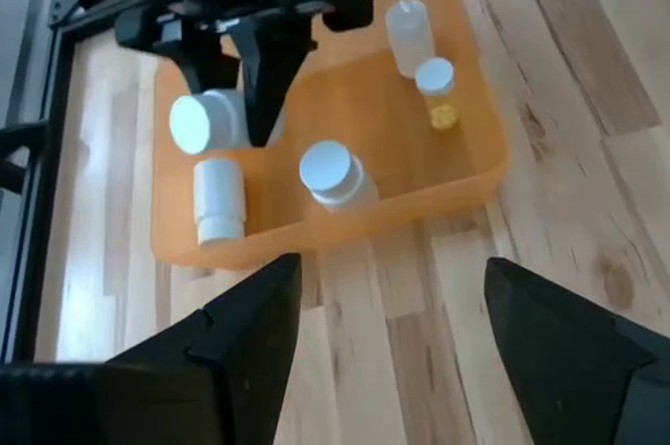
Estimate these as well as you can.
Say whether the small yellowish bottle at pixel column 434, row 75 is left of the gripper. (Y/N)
N.
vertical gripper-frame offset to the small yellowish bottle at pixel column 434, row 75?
Up by 3.4 cm.
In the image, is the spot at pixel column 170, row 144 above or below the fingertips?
Above.
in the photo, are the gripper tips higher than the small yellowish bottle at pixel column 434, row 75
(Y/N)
N.
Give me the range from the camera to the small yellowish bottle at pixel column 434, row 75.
About 30.0 cm.
